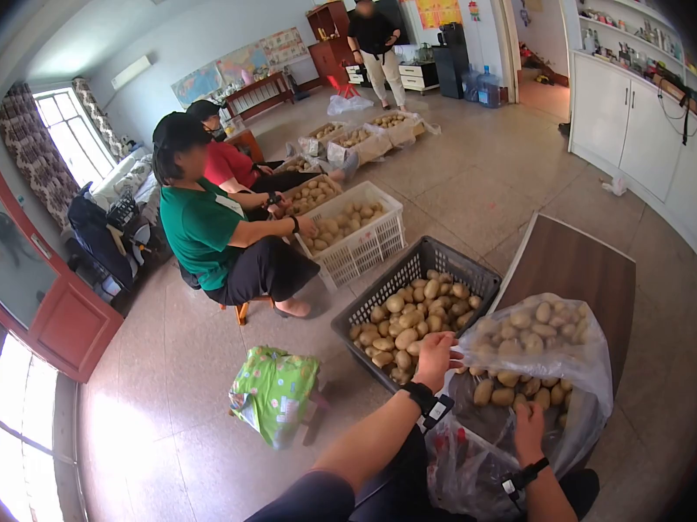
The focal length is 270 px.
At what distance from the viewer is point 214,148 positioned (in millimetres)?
1280

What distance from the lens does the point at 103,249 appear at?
140.9 cm

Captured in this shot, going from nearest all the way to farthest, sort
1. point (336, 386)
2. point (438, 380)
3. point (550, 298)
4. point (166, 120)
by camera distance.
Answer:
point (438, 380), point (550, 298), point (166, 120), point (336, 386)

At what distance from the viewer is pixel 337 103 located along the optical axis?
3423 millimetres

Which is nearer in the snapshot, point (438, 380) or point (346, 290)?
point (438, 380)

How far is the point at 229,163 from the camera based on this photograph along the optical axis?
137.9cm

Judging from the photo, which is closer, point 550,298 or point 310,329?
point 550,298

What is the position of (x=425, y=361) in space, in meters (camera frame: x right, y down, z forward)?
(0.148, 0.193, 0.474)

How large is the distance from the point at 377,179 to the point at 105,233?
7.155 feet

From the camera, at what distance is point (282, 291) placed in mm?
1050

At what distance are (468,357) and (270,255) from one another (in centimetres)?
71.1

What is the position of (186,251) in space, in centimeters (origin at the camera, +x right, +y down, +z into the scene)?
(-61.0, -3.7, 87.7)

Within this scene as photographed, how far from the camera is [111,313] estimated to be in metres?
1.503

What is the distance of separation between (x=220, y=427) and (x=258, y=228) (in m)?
0.912

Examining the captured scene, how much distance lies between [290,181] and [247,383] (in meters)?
1.260

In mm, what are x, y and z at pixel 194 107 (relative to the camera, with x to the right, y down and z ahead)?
(-903, -922, 1203)

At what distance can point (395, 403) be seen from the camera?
1.324ft

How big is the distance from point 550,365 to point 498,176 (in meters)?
1.597

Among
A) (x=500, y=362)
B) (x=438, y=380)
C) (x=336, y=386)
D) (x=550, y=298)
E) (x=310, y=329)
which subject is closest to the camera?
(x=438, y=380)

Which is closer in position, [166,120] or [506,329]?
[506,329]

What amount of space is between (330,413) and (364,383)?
0.175 metres

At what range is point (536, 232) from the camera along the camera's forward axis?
0.854m

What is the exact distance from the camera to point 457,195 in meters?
1.557
